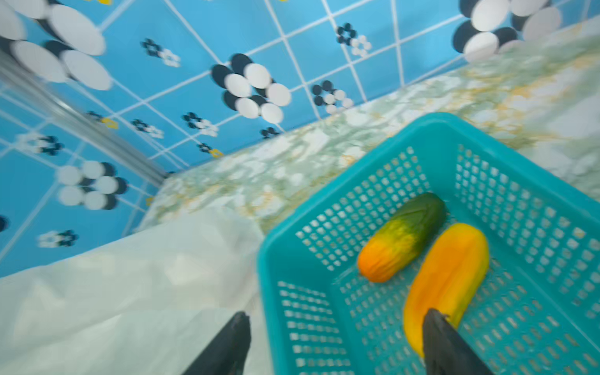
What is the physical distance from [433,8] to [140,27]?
0.547 m

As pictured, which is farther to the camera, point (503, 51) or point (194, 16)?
point (194, 16)

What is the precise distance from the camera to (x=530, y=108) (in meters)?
0.311

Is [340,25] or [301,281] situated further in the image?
[340,25]

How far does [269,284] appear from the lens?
0.272m

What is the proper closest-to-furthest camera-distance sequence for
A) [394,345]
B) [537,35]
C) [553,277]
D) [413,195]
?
[553,277], [394,345], [413,195], [537,35]

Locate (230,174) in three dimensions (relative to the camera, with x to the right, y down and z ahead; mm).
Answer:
(-161, -31, 654)

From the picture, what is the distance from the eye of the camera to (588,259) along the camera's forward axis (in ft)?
0.543

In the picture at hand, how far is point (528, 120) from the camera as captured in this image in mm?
304

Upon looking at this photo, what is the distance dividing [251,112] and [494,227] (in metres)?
0.547

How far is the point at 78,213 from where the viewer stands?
0.737 metres

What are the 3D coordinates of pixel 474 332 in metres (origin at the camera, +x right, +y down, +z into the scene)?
(0.167, 0.130, 0.236)

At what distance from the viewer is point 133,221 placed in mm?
836

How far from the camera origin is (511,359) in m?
0.211

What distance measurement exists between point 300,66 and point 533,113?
403mm

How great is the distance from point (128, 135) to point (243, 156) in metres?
0.367

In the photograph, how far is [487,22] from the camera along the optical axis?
387mm

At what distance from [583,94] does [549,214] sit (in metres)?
0.230

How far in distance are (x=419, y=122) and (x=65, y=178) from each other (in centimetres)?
84.0

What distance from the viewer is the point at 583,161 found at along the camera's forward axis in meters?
0.246

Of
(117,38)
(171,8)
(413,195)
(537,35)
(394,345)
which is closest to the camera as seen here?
(394,345)

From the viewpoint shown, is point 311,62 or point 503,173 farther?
point 311,62

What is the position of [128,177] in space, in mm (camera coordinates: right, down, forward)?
(-496, -32, 844)
